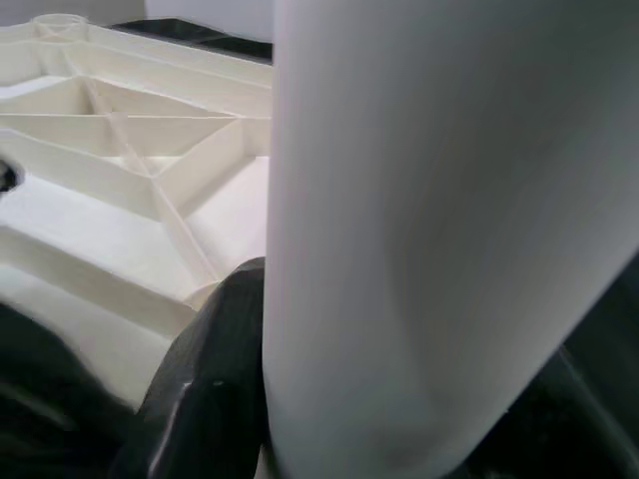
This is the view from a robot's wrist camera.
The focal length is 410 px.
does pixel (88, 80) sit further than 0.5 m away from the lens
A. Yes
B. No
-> B.
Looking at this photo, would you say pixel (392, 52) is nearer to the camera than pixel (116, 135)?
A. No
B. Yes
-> B.
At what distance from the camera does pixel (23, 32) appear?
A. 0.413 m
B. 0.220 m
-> A.
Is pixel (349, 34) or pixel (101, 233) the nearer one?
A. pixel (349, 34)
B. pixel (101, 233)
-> A.
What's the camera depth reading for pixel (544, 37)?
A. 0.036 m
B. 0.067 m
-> A.
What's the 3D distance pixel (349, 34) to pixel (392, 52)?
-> 0.005 m.
